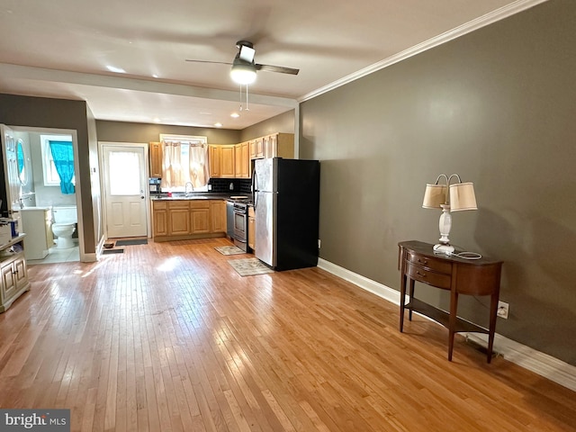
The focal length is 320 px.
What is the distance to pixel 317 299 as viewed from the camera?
3.63 meters

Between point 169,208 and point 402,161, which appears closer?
point 402,161

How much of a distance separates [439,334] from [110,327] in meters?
2.97

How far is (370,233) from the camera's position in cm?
389

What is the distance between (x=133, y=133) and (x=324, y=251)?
16.3 ft

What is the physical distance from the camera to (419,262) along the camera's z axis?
2.57 metres

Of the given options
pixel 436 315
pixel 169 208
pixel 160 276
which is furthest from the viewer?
pixel 169 208

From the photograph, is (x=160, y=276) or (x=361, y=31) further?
(x=160, y=276)

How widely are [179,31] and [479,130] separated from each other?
2.70 meters

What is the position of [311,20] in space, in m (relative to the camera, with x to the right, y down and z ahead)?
(0.20, -1.61, 2.61)

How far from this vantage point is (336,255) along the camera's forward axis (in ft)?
14.9

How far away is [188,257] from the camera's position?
17.9 ft

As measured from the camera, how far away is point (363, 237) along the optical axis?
4.02 metres

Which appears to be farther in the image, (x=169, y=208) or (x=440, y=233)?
(x=169, y=208)

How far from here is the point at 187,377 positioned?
217 centimetres

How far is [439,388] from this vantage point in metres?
2.09

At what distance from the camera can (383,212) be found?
3.67 meters

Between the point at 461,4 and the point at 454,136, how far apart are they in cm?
100

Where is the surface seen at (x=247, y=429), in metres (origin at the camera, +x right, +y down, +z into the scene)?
(-0.22, 1.16, 1.72)

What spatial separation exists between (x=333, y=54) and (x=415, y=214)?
1.88 metres

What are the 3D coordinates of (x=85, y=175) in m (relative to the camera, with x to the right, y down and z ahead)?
(-3.11, -0.63, 4.88)

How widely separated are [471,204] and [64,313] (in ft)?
12.5

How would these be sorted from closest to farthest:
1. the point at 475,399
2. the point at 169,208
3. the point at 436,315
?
the point at 475,399 < the point at 436,315 < the point at 169,208
